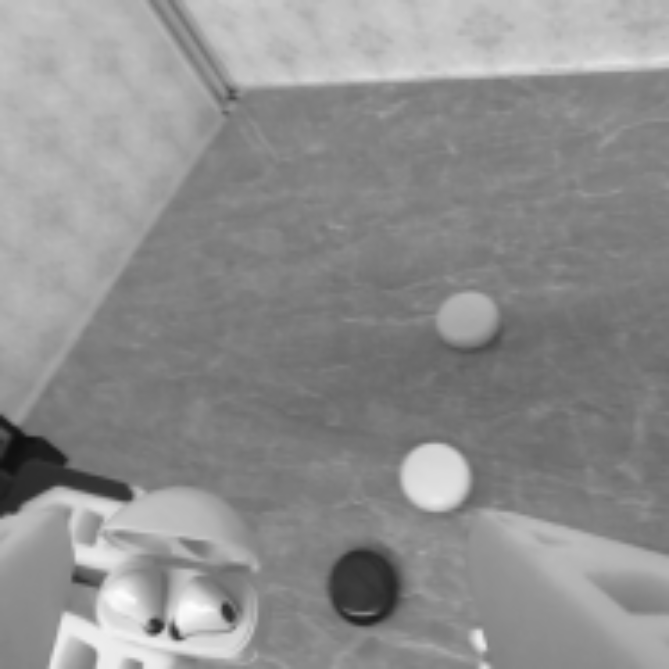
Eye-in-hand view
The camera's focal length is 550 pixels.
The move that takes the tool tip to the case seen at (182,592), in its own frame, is 2 cm left, 5 cm down and 3 cm forward.
